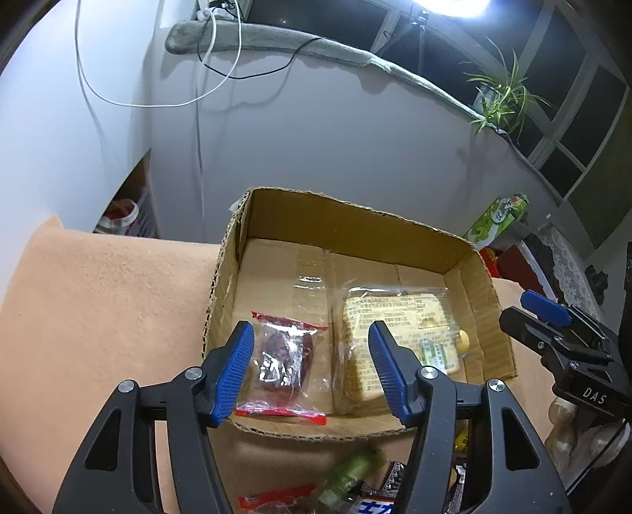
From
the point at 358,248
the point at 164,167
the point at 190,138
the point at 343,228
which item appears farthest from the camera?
the point at 164,167

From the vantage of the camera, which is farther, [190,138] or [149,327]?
[190,138]

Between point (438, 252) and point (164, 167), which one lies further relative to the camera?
point (164, 167)

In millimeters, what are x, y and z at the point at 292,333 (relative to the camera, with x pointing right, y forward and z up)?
(-12, 148, -45)

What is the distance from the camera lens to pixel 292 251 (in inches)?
8.93

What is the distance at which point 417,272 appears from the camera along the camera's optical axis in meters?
0.265

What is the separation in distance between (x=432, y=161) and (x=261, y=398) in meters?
0.682

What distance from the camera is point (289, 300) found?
0.200 m

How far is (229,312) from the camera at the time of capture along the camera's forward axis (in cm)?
16.6

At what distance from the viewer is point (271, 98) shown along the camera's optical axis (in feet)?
1.421

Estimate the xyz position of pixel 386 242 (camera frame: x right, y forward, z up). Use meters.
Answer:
(0.075, 0.235, 0.020)

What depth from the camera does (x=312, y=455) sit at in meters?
0.135

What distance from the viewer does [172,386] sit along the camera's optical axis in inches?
2.50

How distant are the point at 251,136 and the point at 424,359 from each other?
0.552 m

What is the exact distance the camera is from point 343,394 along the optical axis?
152 mm

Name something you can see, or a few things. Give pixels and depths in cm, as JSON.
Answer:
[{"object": "cardboard box", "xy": [415, 233], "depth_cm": 22.8}, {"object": "red-edged packet", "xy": [282, 370], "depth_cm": 13.0}]

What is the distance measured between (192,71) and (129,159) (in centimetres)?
23.3

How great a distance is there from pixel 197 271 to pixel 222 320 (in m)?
0.072
